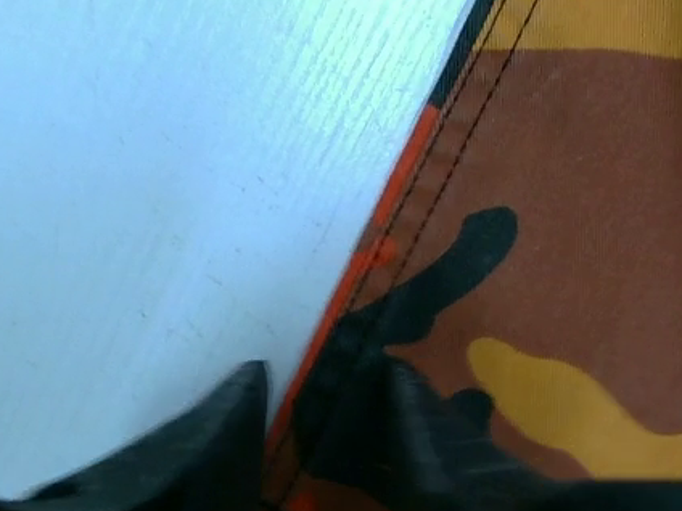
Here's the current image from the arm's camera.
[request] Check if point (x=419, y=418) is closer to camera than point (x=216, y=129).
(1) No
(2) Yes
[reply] (2) Yes
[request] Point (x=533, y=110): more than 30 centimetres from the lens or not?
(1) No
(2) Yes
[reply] (1) No
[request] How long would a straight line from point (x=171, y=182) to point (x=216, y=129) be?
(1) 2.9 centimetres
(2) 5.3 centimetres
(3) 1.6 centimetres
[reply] (3) 1.6 centimetres
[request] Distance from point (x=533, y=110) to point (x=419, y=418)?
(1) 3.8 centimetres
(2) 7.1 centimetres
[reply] (2) 7.1 centimetres
